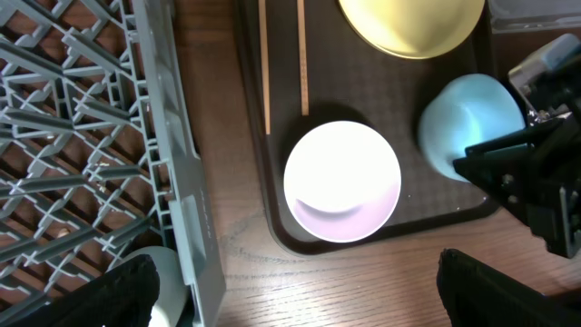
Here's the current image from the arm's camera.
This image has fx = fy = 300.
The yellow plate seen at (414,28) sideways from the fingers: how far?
Right: 144 mm.

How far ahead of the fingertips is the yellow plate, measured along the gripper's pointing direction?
About 314 mm.

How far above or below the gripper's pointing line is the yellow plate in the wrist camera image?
Up: 64 mm.

